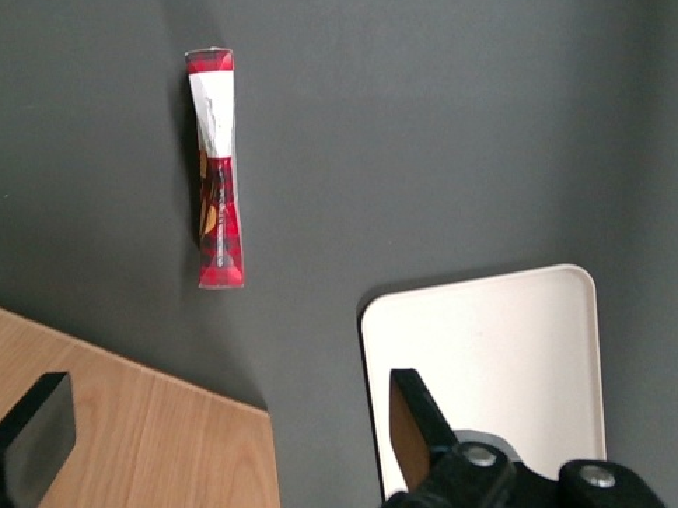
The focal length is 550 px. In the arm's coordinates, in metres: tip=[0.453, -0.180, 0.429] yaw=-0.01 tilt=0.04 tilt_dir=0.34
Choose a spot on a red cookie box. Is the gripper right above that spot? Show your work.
Red cookie box: at (216, 184)
Going straight down, the gripper lands at: (239, 190)
Error right in the image: about -0.019 m
Error up in the image: about 0.020 m
Image right, in the arm's axes = (cos(yaw), sin(yaw)) = (cos(-0.01), sin(-0.01)) = (1.000, -0.010)
Image up, in the arm's axes = (-sin(yaw), cos(yaw)) = (0.010, 1.000)
Move = error right * image right + error up * image up = -0.019 * (1.000, -0.010) + 0.020 * (0.010, 1.000) = (-0.019, 0.020) m
Target = tip + move = (0.453, -0.180) + (-0.019, 0.020) = (0.434, -0.160) m
Distance to move = sqrt((-0.019)^2 + 0.020^2) = 0.028 m
Lined up (within 0.02 m)? 0.028 >= 0.02, so no
